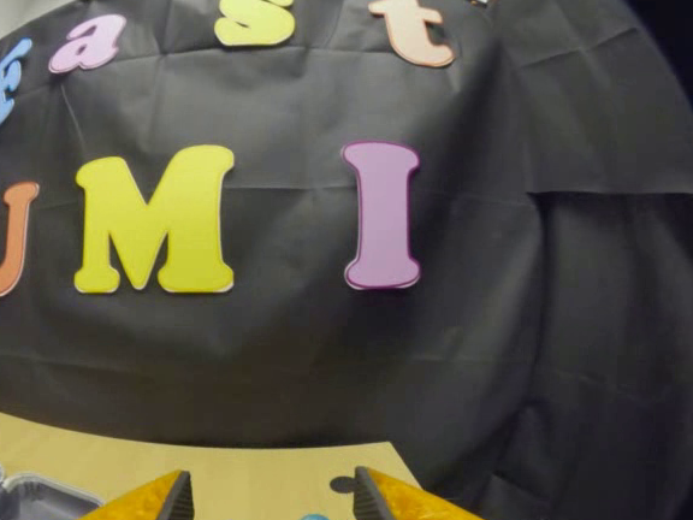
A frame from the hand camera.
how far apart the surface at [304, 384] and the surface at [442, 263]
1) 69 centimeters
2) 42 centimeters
2)
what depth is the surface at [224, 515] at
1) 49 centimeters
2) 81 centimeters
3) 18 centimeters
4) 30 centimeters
1)
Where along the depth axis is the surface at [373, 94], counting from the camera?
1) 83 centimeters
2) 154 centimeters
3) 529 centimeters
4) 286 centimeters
1)
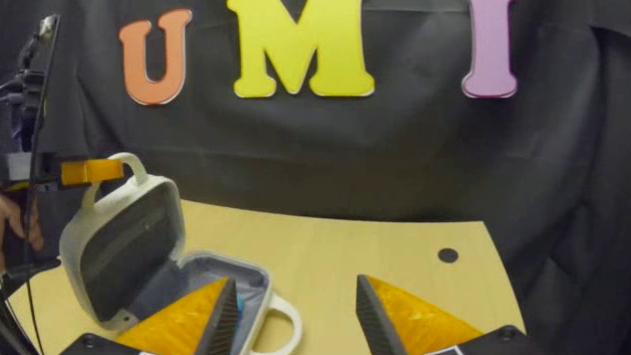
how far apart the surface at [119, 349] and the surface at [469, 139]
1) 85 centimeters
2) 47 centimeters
1)
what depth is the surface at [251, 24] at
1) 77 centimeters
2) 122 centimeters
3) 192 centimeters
1)
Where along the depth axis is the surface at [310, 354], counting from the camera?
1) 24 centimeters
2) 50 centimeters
2)
